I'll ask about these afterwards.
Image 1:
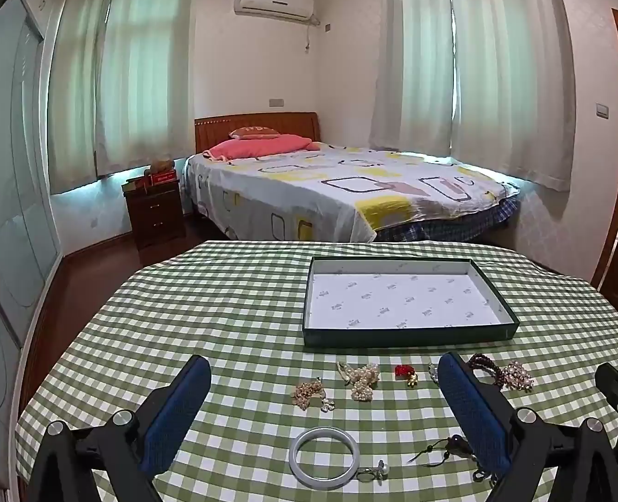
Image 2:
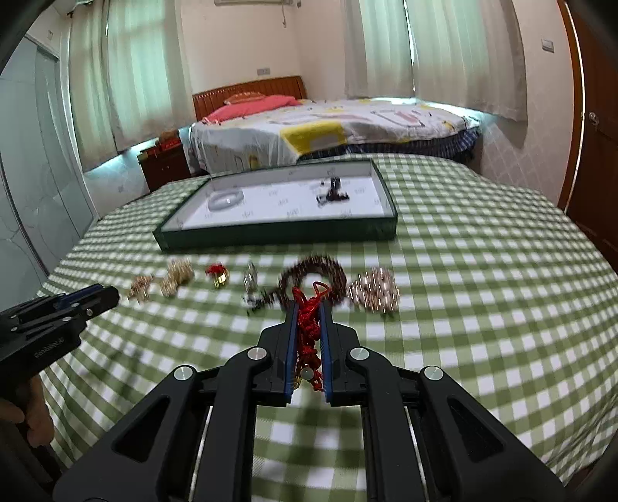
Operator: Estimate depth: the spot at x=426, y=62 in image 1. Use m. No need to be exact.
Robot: I'd say 1.6 metres.
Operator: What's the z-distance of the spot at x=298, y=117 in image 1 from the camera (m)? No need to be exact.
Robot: Around 2.8 metres.
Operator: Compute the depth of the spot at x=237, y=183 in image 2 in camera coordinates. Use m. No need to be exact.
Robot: 0.5 metres.
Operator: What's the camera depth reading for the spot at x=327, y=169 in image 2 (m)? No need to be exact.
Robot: Looks like 0.4 metres.
